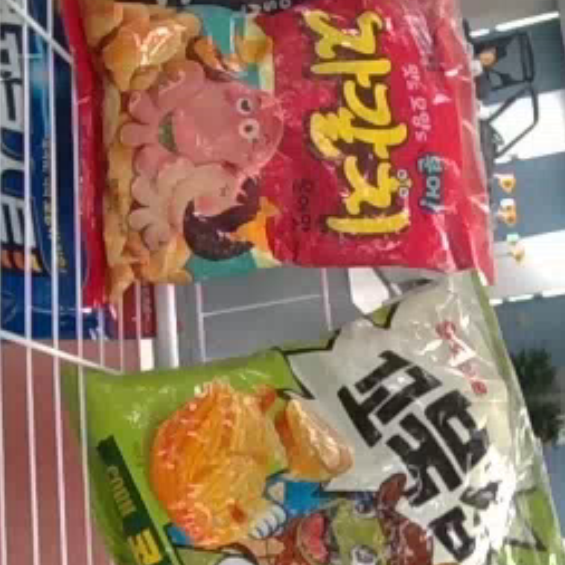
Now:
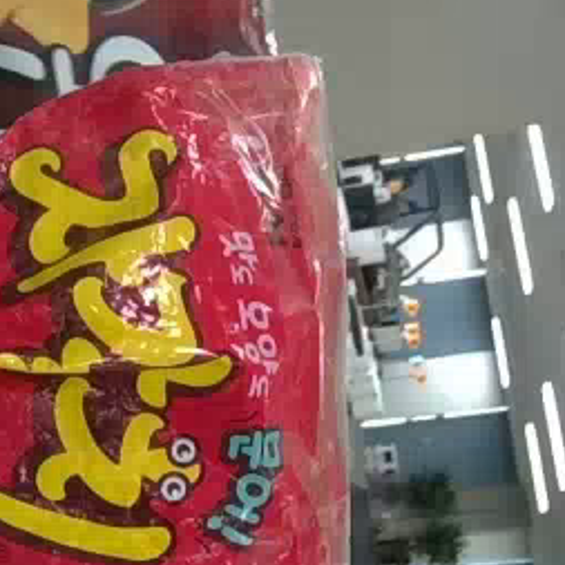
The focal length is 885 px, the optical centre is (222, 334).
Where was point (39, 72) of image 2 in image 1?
out of view
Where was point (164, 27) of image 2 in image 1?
out of view
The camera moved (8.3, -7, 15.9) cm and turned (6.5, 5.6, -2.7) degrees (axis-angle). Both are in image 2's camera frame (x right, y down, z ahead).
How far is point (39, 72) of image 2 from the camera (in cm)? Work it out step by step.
Same point in image 1: out of view, so can't triangulate
Depth by eye ≈ 34.4 cm
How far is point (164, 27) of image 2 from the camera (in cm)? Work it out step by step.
Same point in image 1: out of view, so can't triangulate
Depth by eye ≈ 36.3 cm
